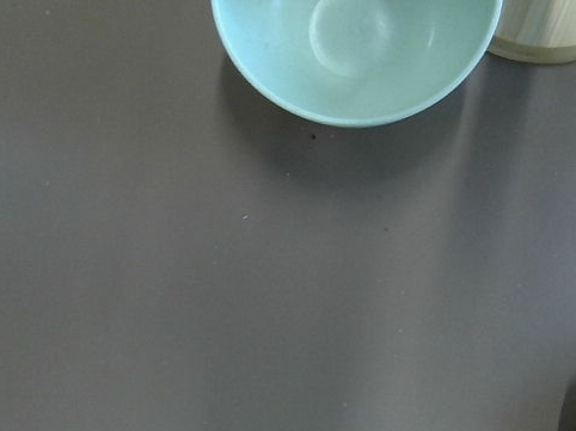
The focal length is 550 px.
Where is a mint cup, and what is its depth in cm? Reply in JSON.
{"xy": [354, 35], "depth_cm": 30.3}
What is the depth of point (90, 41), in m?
0.312
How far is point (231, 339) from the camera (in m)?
0.302
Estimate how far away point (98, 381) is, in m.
0.302
